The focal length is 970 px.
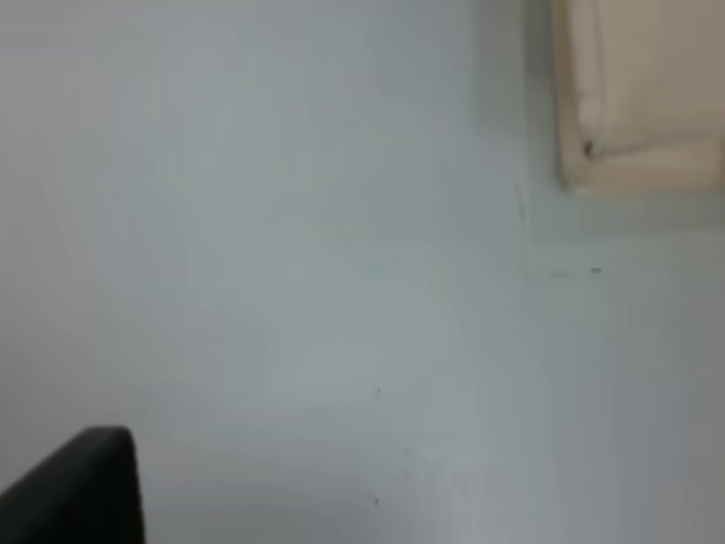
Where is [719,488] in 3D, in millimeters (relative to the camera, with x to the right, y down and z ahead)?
(133, 81, 358)

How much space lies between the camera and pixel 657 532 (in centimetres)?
35.8

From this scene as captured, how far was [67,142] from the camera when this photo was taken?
0.388 meters

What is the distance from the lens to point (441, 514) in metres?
0.365

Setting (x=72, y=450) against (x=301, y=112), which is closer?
(x=72, y=450)

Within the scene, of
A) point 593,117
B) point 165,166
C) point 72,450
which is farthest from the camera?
point 165,166

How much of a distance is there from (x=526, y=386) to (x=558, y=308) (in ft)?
0.106

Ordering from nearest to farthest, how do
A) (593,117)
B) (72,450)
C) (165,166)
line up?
1. (72,450)
2. (593,117)
3. (165,166)

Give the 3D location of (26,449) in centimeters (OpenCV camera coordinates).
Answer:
(-12.7, 6.7, 37.9)

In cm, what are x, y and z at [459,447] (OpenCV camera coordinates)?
(3.7, 6.7, 36.6)

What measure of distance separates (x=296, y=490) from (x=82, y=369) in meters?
0.094

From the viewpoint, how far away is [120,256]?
383 millimetres

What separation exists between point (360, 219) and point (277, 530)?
0.122m

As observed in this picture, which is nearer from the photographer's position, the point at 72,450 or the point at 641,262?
the point at 72,450

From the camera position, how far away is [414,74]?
380 mm

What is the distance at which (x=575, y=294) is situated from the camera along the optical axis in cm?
36.8

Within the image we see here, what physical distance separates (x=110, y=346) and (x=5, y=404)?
0.045 metres

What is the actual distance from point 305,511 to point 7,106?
19.7 centimetres

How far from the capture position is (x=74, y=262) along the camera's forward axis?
0.384 meters

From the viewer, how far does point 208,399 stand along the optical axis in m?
0.375

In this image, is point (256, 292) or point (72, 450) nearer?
point (72, 450)

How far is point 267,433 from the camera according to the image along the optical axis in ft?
1.222

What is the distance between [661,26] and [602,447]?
155mm
